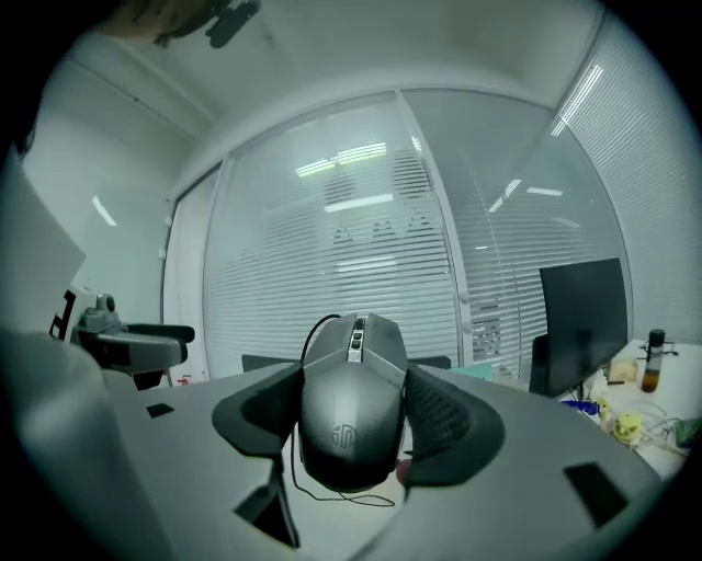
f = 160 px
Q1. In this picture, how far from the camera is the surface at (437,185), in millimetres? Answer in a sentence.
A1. Along the camera's viewing axis, the surface at (437,185) is 545 millimetres out.

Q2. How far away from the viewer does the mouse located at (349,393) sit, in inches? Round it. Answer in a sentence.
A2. The range from the camera to the mouse located at (349,393) is 3 inches.

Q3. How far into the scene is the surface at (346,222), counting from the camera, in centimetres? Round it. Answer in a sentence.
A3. In this image, the depth of the surface at (346,222) is roughly 65 centimetres.

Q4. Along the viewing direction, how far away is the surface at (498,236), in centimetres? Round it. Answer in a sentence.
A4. The z-distance from the camera to the surface at (498,236) is 48 centimetres.

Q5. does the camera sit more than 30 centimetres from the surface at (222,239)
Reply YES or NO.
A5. YES

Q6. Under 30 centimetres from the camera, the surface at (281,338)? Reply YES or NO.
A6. NO

